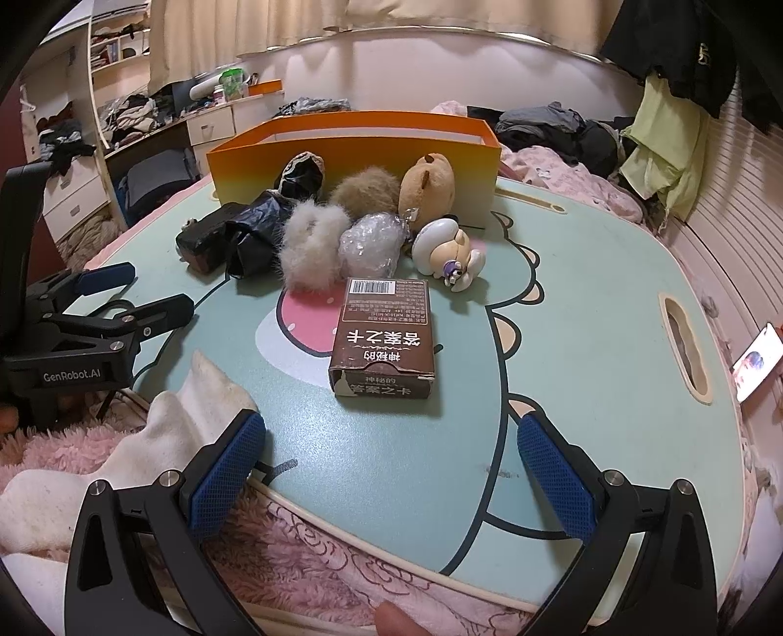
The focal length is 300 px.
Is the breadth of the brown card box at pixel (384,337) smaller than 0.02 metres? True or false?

False

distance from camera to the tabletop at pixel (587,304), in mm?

161 millimetres

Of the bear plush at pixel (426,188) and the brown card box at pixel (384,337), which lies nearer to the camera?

The brown card box

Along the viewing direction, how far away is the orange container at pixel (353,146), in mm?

179 millimetres

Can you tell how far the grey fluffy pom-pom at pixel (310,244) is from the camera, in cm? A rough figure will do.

14 centimetres

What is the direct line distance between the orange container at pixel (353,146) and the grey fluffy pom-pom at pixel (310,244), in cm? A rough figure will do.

9 centimetres

